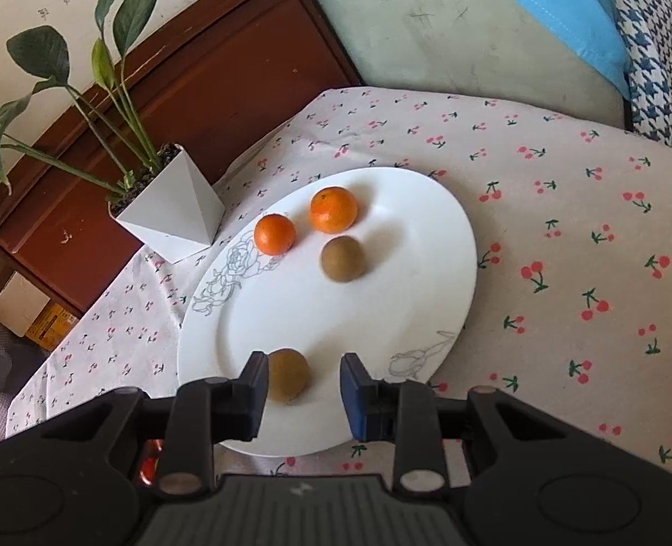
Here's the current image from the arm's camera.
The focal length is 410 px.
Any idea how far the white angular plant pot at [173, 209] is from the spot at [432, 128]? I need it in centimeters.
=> The distance is about 22.8 cm.
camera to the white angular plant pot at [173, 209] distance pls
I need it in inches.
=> It's 13.3 in away.
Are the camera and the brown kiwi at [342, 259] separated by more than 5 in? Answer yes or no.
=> Yes.
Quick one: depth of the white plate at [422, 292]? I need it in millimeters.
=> About 211 mm.
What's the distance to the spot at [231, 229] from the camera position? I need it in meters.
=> Depth: 0.369 m.
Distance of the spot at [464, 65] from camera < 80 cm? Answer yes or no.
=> Yes.
